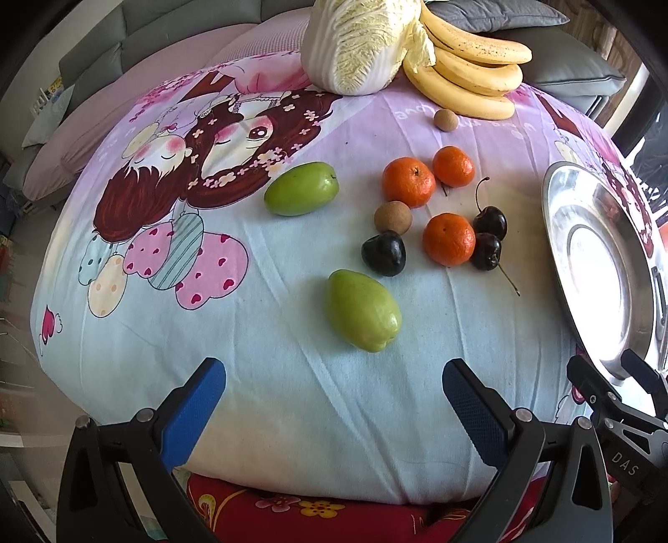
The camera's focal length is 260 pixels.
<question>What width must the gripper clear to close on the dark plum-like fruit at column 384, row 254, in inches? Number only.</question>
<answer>1.1</answer>
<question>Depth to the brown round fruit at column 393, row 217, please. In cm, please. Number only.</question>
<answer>16.3</answer>
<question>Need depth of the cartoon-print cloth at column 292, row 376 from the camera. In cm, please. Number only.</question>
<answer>15.2</answer>
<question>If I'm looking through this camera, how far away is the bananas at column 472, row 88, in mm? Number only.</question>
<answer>193</answer>
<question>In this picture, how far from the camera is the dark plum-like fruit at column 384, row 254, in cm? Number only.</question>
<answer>15.6</answer>
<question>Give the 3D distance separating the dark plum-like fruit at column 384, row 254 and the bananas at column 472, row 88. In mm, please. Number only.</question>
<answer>246</answer>
